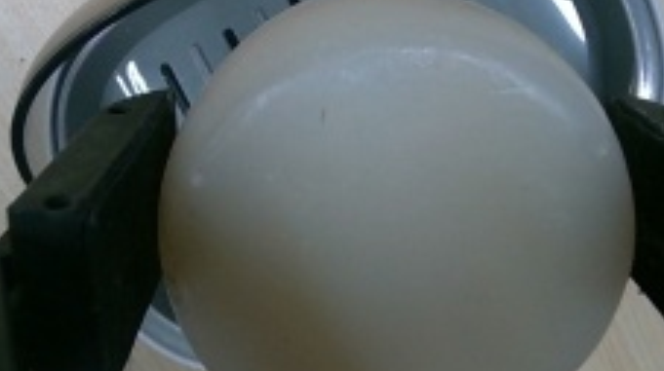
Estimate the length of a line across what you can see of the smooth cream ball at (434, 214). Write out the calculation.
Actual size ≈ 5.9 cm
Edge pixels: (162, 214), (633, 214)
Size in pixels = 633 - 162 = 471 px
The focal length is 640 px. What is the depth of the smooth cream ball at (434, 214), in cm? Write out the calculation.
Distance = focal length × actual size / size in pixels = 640 × 5.9 / 471 = 8.0 cm
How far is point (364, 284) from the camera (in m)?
0.075
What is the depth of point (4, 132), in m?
0.169
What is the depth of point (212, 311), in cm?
7.8
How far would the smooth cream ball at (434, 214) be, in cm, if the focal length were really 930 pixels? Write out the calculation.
Distance = focal length × actual size / size in pixels = 930 × 5.9 / 471 = 11.6 cm
